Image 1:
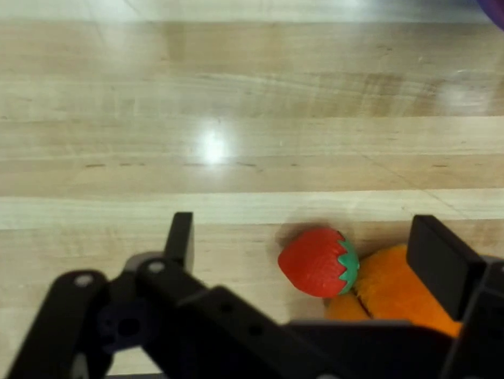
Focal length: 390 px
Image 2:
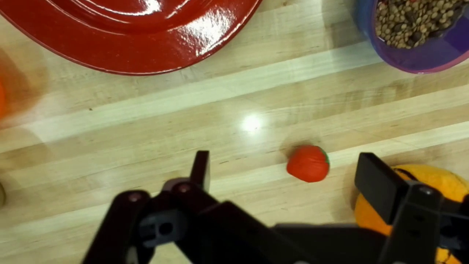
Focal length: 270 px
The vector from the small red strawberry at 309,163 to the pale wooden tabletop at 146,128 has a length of 191 mm.
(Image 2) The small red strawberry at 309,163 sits 308 mm from the camera.
